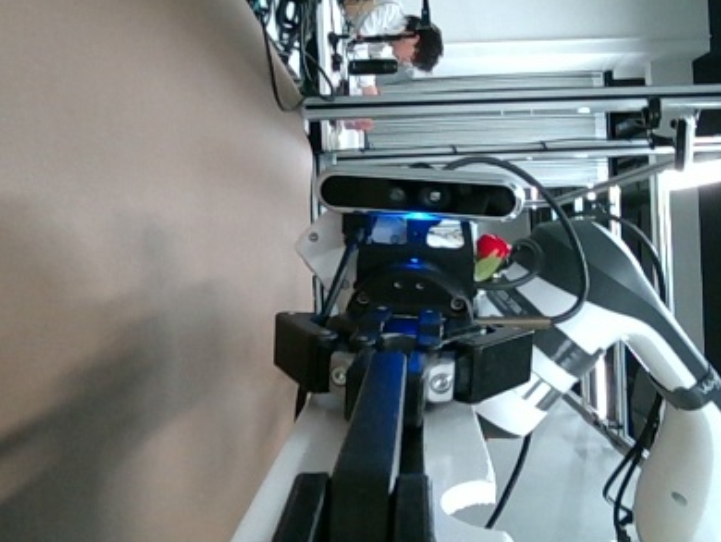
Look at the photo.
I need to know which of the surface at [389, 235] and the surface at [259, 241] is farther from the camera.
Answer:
surface at [259, 241]
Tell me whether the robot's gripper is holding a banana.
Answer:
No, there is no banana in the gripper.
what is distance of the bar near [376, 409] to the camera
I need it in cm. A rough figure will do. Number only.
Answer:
18
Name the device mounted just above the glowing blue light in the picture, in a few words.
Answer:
A silver-and-black camera bar
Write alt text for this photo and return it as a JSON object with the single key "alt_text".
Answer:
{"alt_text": "Sideways view of a white and dark grey robot arm with a black gripper and a camera, beside a plain beige surface, with metal framing and a person in the background."}
